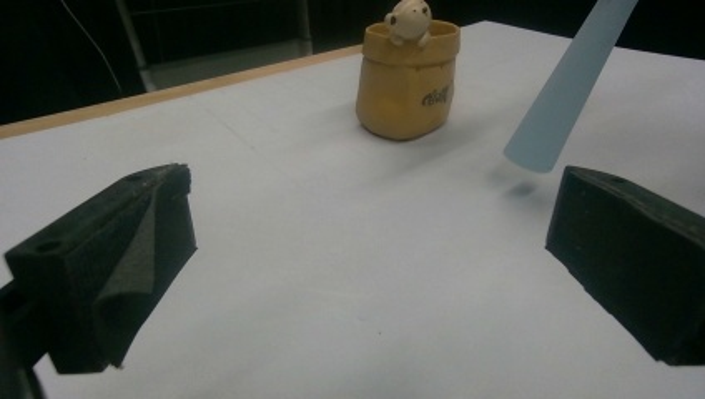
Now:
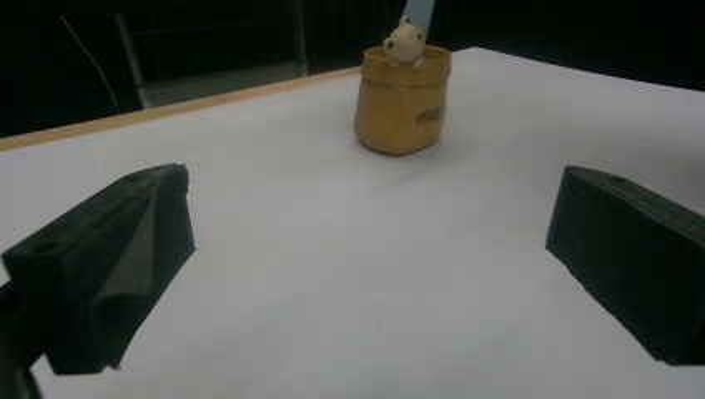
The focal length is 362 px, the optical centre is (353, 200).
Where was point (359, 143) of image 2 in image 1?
[362, 128]
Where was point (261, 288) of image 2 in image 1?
[254, 289]
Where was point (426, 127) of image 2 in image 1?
[432, 109]
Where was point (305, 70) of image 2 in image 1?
[309, 49]
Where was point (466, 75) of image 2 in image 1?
[476, 51]
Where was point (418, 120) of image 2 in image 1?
[424, 102]
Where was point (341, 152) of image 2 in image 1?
[342, 137]
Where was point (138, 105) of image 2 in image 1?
[142, 88]
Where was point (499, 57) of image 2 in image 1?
[512, 31]
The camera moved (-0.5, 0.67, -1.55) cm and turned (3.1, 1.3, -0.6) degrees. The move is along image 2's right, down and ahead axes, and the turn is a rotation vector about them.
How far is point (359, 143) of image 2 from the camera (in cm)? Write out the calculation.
In image 1: (362, 128)
Lens distortion: small
With the camera's turn undone = (362, 128) rotated by (-3.1, -1.3, 0.6) degrees = (354, 148)
Parallax in x = 354 - 359 = -5 px, too small to triangulate
Depth by eye: about 33.3 cm
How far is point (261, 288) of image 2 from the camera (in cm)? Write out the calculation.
In image 1: (254, 289)
Lens distortion: small
With the camera's turn undone = (254, 289) rotated by (-3.1, -1.3, 0.6) degrees = (243, 310)
Parallax in y = 310 - 288 = 22 px
Pixels from centre = 310 - 200 = 110 px
Depth = (focal length * move down - pixels from centre * move ahead) / parallax = (362 * 0.67 - 110 * (-1.55)) / 22 = (242.54 - (-170.5)) / 22 = 413.04 / 22 = 18.8 cm
